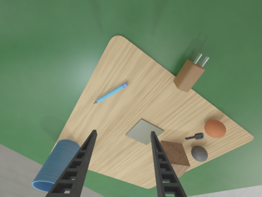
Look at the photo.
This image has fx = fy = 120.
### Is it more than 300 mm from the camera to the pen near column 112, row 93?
no

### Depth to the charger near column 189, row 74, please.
It's roughly 178 mm from the lens.

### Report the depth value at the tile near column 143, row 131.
Roughly 298 mm.

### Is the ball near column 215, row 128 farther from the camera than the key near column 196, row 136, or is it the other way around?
the key

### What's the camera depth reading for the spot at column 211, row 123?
About 252 mm.

